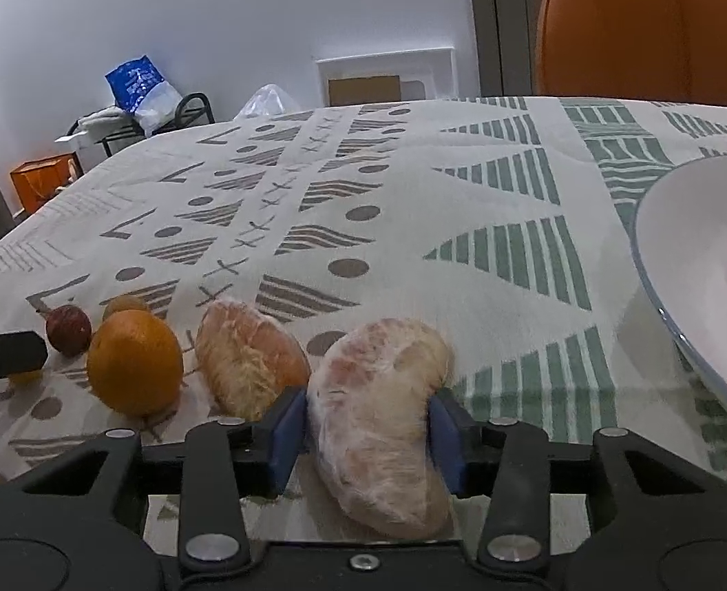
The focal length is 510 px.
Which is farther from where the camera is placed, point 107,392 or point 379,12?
point 379,12

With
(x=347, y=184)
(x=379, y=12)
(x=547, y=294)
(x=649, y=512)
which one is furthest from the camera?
(x=379, y=12)

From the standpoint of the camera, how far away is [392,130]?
0.388 m

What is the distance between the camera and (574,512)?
0.119 metres

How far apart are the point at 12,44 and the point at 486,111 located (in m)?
2.473

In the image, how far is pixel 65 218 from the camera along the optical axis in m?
0.378

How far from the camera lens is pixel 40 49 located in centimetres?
179.0

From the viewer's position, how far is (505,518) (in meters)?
0.065

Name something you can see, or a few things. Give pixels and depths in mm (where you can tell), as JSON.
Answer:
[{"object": "orange chair", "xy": [688, 29], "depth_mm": 530}, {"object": "dark red fruit", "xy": [69, 330], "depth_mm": 225}, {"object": "white plate", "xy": [715, 346]}]

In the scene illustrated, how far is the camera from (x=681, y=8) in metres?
0.521

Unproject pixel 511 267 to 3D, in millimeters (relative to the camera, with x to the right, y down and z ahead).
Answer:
(66, -12, 222)

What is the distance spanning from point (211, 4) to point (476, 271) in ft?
5.811

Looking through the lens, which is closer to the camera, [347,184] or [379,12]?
[347,184]

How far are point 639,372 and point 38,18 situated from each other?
2.502 meters

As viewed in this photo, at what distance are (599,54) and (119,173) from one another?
0.557 m

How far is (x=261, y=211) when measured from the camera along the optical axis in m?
0.308

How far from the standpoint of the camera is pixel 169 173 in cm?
40.9

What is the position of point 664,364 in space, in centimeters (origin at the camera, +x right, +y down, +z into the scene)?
(10.9, 2.6, 16.3)
